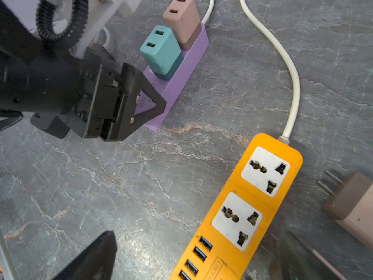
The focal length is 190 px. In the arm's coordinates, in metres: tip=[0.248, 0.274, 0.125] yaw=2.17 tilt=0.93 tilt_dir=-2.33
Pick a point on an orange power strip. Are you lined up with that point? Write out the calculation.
Orange power strip: at (241, 214)
Where the gripper would land if lowered straight down: (219, 235)
Offset right in the image ≈ 0.021 m
Offset up in the image ≈ 0.016 m
Image right, in the arm's axes = (cos(yaw), sin(yaw)) = (cos(2.17), sin(2.17)) = (-0.564, 0.826)
Image up, in the arm's axes = (-sin(yaw), cos(yaw)) = (-0.826, -0.564)
Move = offset right × image right + offset up × image up = 0.021 × (-0.564, 0.826) + 0.016 × (-0.826, -0.564) = (-0.025, 0.008) m
New position = tip + move = (0.248, 0.274) + (-0.025, 0.008) = (0.223, 0.282) m
Length of the move = √((-0.025)² + 0.008²) = 0.026 m
Lined up (within 0.02 m)? 0.026 ≥ 0.02, so no
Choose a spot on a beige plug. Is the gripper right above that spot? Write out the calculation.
Beige plug: at (369, 214)
Where the gripper would land if lowered straight down: (219, 235)
Offset right in the image ≈ 0.119 m
Offset up in the image ≈ 0.014 m
Image right, in the arm's axes = (cos(yaw), sin(yaw)) = (cos(2.17), sin(2.17)) = (-0.564, 0.826)
Image up, in the arm's axes = (-sin(yaw), cos(yaw)) = (-0.826, -0.564)
Move = offset right × image right + offset up × image up = 0.119 × (-0.564, 0.826) + 0.014 × (-0.826, -0.564) = (-0.079, 0.090) m
New position = tip + move = (0.248, 0.274) + (-0.079, 0.090) = (0.169, 0.364) m
Length of the move = √((-0.079)² + 0.090²) = 0.120 m
Lined up (within 0.02 m)? 0.120 ≥ 0.02, so no
